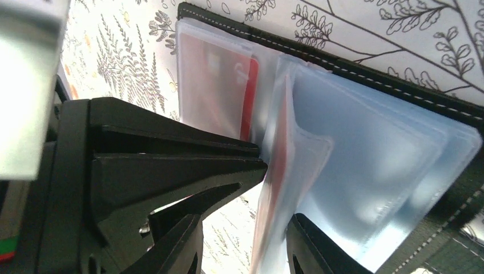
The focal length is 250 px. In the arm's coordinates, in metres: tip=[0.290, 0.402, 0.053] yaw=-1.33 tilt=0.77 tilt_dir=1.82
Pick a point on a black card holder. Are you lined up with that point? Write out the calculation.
Black card holder: pixel (436, 233)
Spot straight below the gripper: (264, 213)
Error right in the picture ≈ 0.053 m
Error up in the picture ≈ 0.005 m, after correcting for the viewing angle (in raw pixels, the point is below the landing spot)
Picture right, in the arm's axes = (cos(yaw), sin(yaw)) = (cos(-1.33), sin(-1.33)) = (0.238, -0.971)
Picture up, in the arm's axes = (-sin(yaw), cos(yaw)) = (0.971, 0.238)
Move = error right × picture right + error up × picture up = 0.053 × (0.238, -0.971) + 0.005 × (0.971, 0.238) = (0.017, -0.050) m
New position = tip + move = (0.290, 0.402) + (0.017, -0.050) = (0.307, 0.352) m
Distance to move = √(0.017² + (-0.050)²) = 0.053 m
Lined up (within 0.02 m)? 0.053 ≥ 0.02, so no
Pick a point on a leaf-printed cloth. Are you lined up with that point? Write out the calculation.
Leaf-printed cloth: pixel (414, 38)
Spot straight below the gripper: (264, 213)
Error right in the picture ≈ 0.031 m
Error up in the picture ≈ 0.067 m
Picture right, in the arm's axes = (cos(yaw), sin(yaw)) = (cos(-1.33), sin(-1.33)) = (0.238, -0.971)
Picture up, in the arm's axes = (-sin(yaw), cos(yaw)) = (0.971, 0.238)
Move = error right × picture right + error up × picture up = 0.031 × (0.238, -0.971) + 0.067 × (0.971, 0.238) = (0.072, -0.014) m
New position = tip + move = (0.290, 0.402) + (0.072, -0.014) = (0.362, 0.388) m
Distance to move = √(0.072² + (-0.014)²) = 0.073 m
Lined up (within 0.02 m)? 0.073 ≥ 0.02, so no
